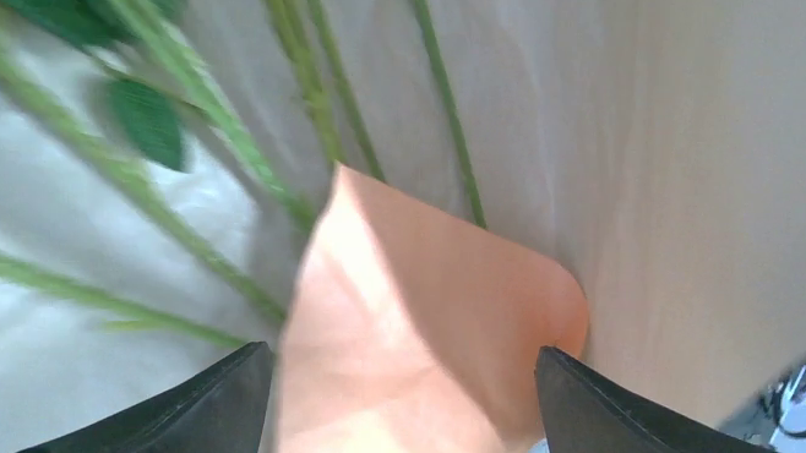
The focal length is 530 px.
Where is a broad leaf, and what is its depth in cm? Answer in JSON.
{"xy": [141, 109], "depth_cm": 16.5}
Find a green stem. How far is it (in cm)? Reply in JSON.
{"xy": [477, 208], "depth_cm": 25.6}
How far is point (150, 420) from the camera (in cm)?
9.0
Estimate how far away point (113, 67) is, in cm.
15.9
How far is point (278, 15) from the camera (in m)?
0.187
